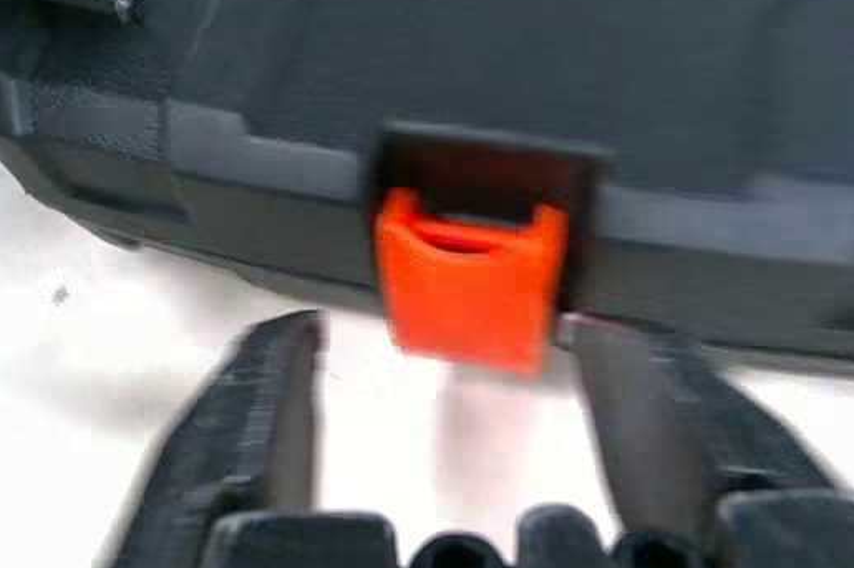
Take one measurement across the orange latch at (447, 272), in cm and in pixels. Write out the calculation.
True span ≈ 3.1 cm
Opposite edges: (378, 259), (554, 293)
Span in the image = sqrt((554 - 378)^2 + (293 - 259)^2) = 179 px
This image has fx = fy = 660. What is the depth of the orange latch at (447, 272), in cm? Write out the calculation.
Distance = focal length * true span / span in the image = 660 * 3.1 / 179 = 11.4 cm
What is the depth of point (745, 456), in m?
0.066
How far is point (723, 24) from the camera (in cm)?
11.0
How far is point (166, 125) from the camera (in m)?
0.117
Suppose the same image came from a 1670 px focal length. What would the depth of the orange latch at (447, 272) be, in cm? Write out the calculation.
Distance = focal length * true span / span in the image = 1670 * 3.1 / 179 = 28.9 cm
